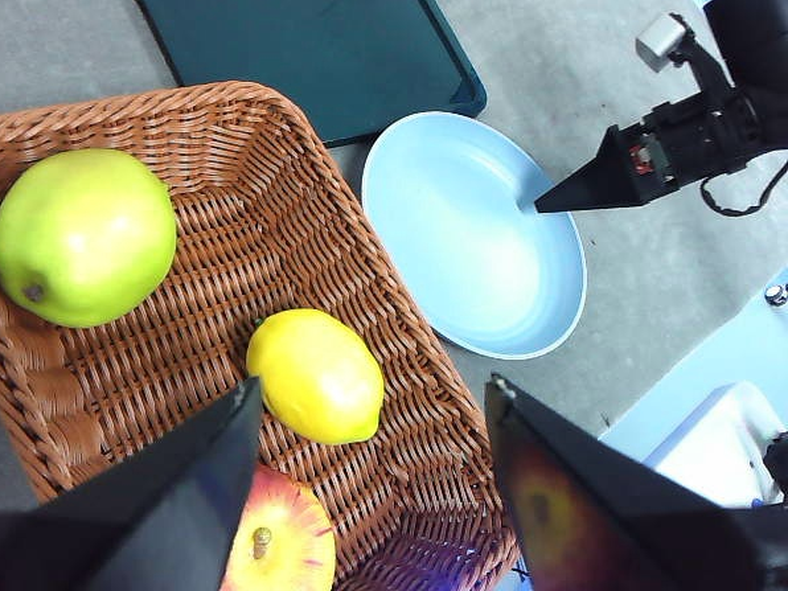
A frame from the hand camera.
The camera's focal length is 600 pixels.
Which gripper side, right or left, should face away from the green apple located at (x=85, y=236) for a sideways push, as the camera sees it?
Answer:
right
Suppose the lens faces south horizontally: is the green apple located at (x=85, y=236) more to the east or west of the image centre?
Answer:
east
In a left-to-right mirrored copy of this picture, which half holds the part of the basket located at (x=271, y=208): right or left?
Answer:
right
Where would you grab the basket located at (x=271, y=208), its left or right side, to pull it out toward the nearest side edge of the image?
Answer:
left
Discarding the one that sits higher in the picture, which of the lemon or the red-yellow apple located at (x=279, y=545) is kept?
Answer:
the red-yellow apple
